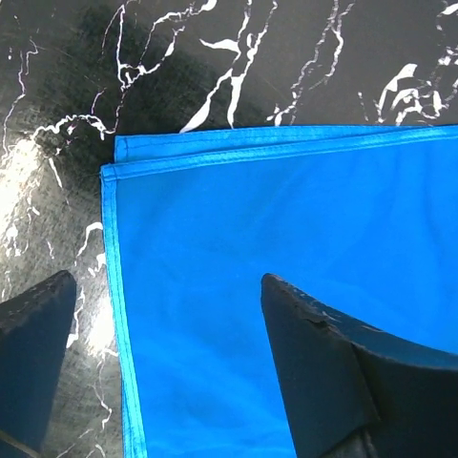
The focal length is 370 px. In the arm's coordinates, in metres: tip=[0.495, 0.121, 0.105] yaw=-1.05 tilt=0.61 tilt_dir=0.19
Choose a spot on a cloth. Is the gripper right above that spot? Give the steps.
Cloth: pixel (346, 210)
Where the gripper would land: (140, 223)
Gap right in the picture: about 0.144 m
Gap up in the picture: about 0.004 m
Picture right, in the arm's axes = (cos(yaw), sin(yaw)) = (cos(-1.05), sin(-1.05)) = (0.498, -0.867)
Picture up, in the arm's axes = (-sin(yaw), cos(yaw)) = (0.867, 0.498)
Move = gap right * picture right + gap up * picture up = 0.144 * (0.498, -0.867) + 0.004 * (0.867, 0.498) = (0.075, -0.123) m
Target = tip + move = (0.495, 0.121) + (0.075, -0.123) = (0.570, -0.002) m
Distance to move = sqrt(0.075^2 + (-0.123)^2) = 0.144 m
Lined up (within 0.02 m)? 0.144 >= 0.02, so no
